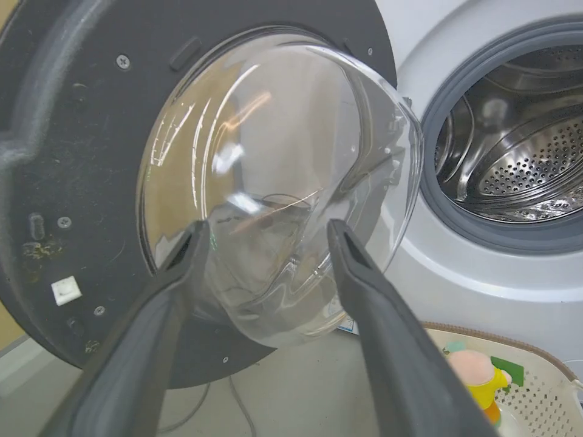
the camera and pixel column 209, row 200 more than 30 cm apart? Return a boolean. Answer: false
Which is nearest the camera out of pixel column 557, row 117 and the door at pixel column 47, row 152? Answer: the door at pixel column 47, row 152
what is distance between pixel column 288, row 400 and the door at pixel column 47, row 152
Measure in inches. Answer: about 24.0 in
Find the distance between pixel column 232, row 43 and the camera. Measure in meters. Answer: about 0.218 m
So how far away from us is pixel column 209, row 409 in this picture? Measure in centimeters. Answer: about 57.9 cm
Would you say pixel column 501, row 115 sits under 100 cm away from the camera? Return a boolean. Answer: true
